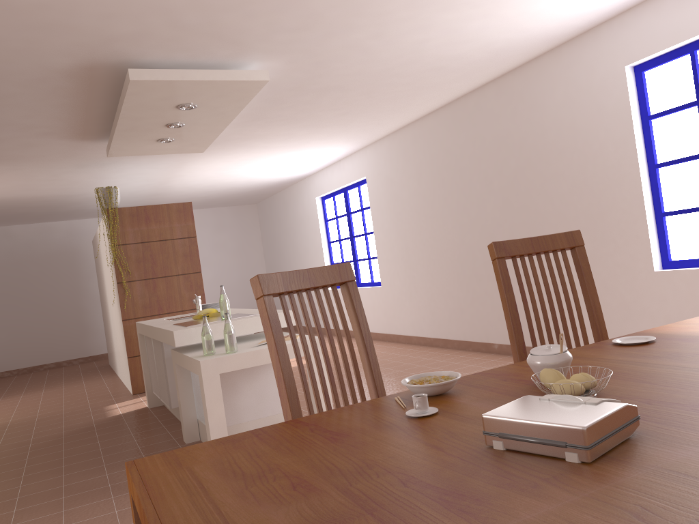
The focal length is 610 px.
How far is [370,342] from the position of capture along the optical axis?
66.7 inches

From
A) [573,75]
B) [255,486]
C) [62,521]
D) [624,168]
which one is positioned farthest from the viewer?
[573,75]

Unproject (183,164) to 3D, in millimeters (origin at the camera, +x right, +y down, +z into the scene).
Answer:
(-1958, -1154, 7131)

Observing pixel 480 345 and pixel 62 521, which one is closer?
pixel 62 521

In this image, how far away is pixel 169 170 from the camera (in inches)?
291

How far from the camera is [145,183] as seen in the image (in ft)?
26.3

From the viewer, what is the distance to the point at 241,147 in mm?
6661

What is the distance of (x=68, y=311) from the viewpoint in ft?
34.4

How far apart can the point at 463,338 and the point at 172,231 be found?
3.37 metres

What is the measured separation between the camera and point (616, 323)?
4.52m

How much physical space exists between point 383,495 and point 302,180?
9.07 meters

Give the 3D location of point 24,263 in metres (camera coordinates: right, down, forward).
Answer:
(-5.50, 0.02, 10.23)

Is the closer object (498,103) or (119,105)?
(119,105)

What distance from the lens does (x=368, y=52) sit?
13.9ft

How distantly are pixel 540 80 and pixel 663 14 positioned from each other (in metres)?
1.12

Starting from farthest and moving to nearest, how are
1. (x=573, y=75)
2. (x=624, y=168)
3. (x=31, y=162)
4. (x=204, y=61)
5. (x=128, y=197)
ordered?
(x=128, y=197), (x=31, y=162), (x=573, y=75), (x=624, y=168), (x=204, y=61)

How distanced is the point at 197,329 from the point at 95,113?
2.12 metres

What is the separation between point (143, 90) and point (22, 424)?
3.60 meters

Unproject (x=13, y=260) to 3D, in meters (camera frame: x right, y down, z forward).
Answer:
(-5.64, -0.02, 10.16)

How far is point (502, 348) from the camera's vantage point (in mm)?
5743

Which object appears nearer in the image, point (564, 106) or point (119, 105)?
point (119, 105)

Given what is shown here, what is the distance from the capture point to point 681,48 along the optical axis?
12.8ft

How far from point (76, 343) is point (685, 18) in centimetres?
1003
